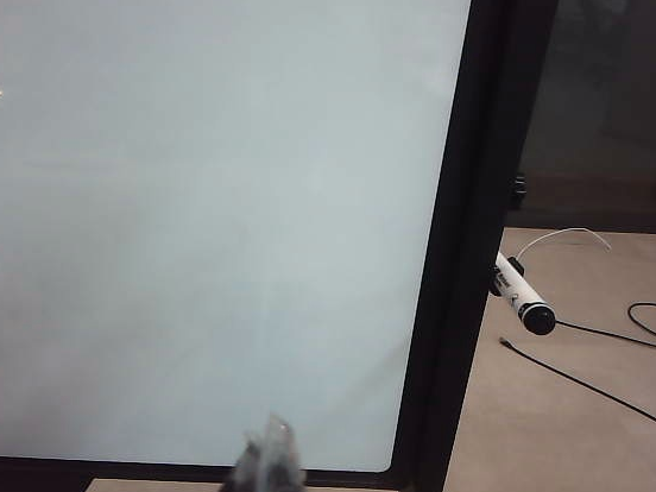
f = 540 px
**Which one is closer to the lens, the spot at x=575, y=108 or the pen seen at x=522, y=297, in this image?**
Pretty sure it's the pen seen at x=522, y=297.

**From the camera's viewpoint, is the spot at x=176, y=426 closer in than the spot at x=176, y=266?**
no

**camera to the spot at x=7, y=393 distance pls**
Looks like 34.5cm.

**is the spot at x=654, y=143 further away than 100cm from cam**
yes

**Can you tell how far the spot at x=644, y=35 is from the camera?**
221.2cm, roughly.

